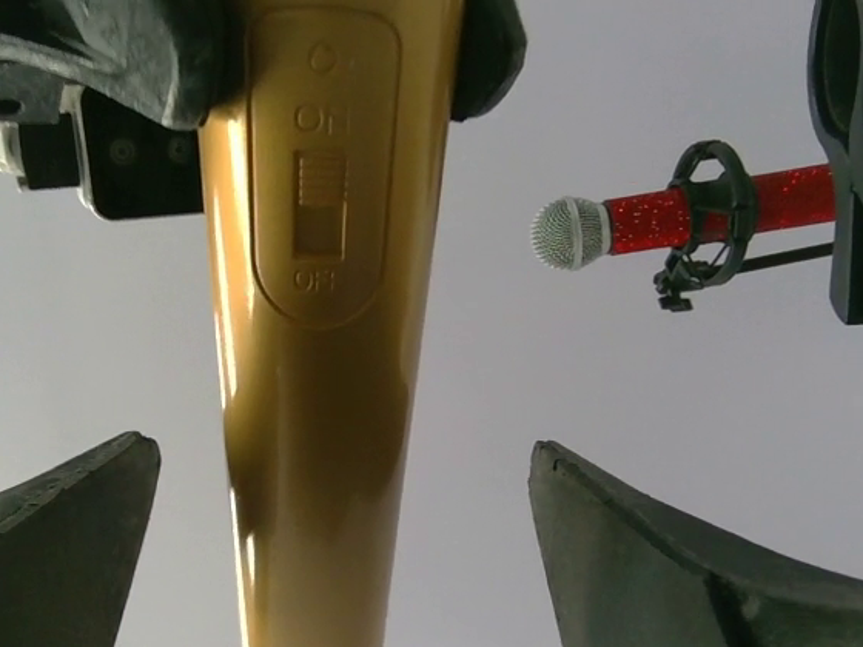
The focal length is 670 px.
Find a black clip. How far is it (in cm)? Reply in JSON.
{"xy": [728, 193], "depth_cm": 42.4}
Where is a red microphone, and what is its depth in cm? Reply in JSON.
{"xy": [586, 230], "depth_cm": 44.2}
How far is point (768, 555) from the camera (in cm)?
8.7
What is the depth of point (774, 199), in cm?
43.3
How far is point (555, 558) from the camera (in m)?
0.129
